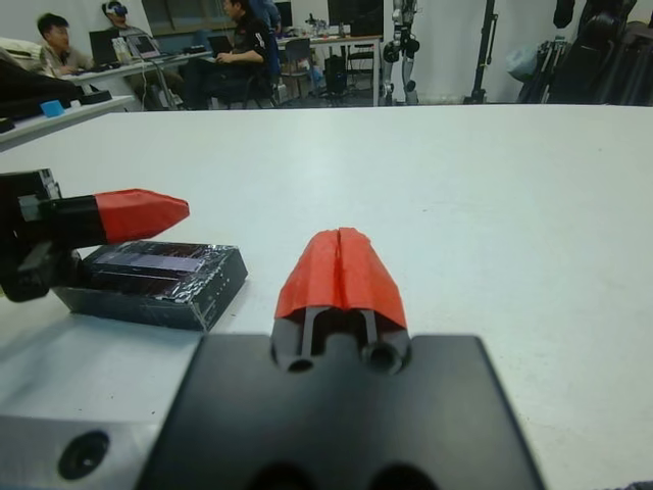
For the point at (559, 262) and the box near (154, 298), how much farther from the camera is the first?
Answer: 36mm.
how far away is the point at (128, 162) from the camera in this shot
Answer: 462mm.
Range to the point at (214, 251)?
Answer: 204mm.
